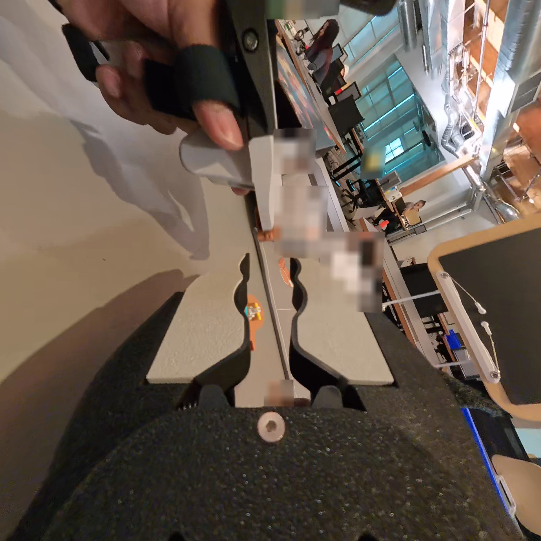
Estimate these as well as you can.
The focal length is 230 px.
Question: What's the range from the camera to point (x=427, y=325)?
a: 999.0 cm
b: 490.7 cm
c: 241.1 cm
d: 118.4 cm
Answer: b

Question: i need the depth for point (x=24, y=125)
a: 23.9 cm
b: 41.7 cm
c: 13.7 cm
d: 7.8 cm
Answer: c

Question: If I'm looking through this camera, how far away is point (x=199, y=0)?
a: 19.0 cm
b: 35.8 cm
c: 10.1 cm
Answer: c

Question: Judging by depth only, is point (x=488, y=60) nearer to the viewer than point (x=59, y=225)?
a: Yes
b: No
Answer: b

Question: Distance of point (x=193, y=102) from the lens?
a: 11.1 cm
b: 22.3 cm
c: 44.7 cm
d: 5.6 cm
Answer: a

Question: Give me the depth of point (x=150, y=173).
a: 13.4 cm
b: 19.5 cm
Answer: b

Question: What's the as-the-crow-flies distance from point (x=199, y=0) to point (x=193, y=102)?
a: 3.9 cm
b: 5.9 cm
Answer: a

